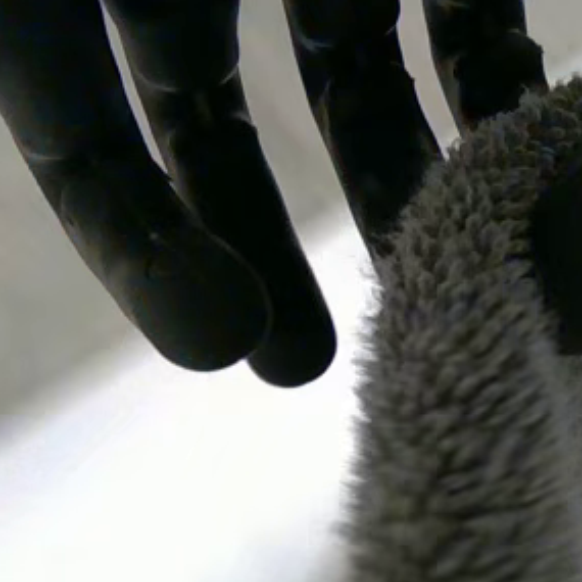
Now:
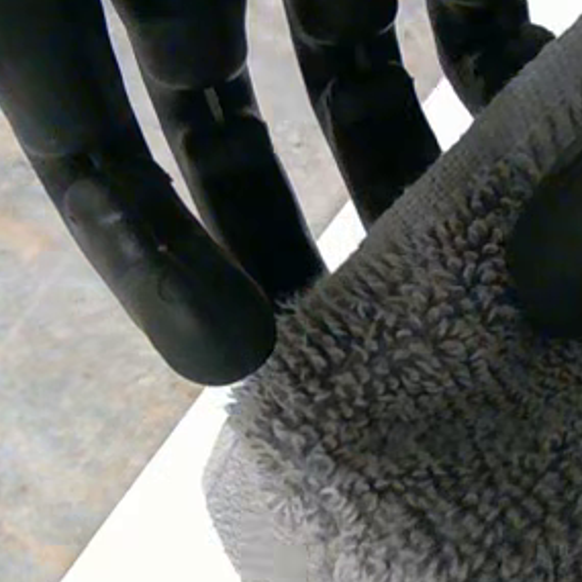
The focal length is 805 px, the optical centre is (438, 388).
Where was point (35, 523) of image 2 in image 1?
out of view
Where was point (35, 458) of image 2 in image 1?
out of view
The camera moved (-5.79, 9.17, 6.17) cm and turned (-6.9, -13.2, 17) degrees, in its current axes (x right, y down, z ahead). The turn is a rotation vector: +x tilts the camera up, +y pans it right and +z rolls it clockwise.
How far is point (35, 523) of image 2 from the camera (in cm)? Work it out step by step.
Same point in image 1: out of view, so can't triangulate
Estimated depth: about 52.3 cm
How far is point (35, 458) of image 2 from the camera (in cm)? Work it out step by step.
Same point in image 1: out of view, so can't triangulate
Estimated depth: about 51.4 cm
